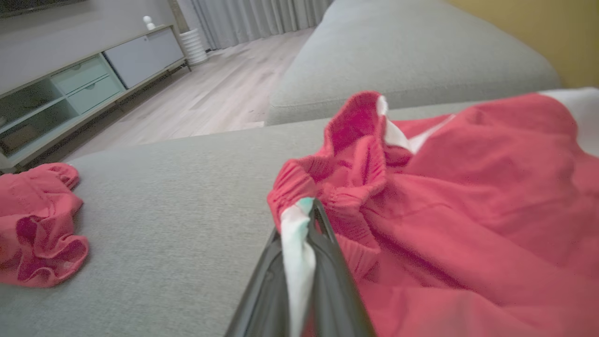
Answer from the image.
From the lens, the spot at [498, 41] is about 44 centimeters away.
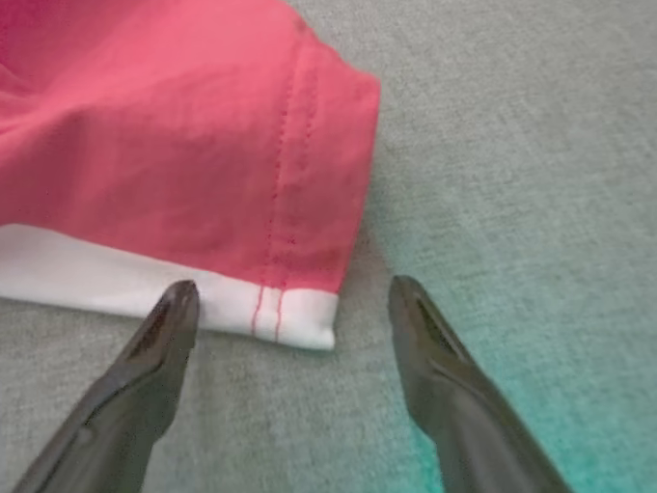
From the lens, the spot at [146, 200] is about 10 centimeters away.
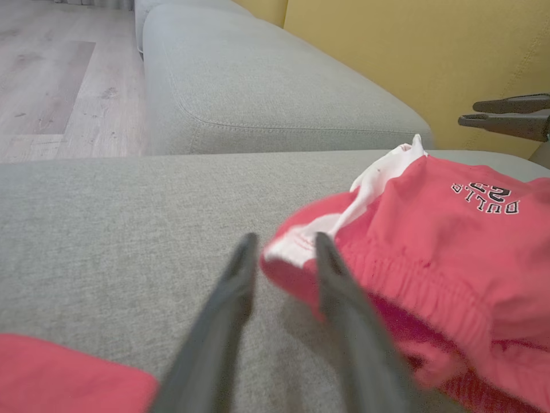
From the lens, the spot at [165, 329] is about 12 centimeters away.
